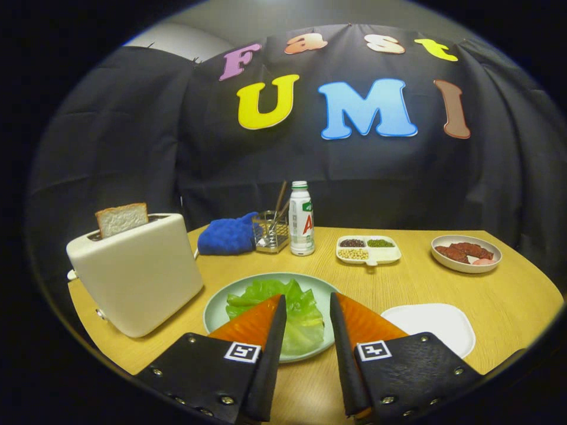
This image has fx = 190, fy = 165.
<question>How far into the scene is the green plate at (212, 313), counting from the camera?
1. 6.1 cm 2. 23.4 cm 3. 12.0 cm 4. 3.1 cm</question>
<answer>2</answer>
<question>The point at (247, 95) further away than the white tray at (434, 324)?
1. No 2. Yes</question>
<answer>2</answer>
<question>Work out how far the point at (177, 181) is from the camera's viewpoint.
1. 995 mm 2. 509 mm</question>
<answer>1</answer>
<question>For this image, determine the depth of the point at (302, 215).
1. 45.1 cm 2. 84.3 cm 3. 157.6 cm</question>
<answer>1</answer>
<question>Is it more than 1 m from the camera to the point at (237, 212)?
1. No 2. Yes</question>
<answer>1</answer>
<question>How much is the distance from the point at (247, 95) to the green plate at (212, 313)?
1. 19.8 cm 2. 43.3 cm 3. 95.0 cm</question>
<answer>3</answer>
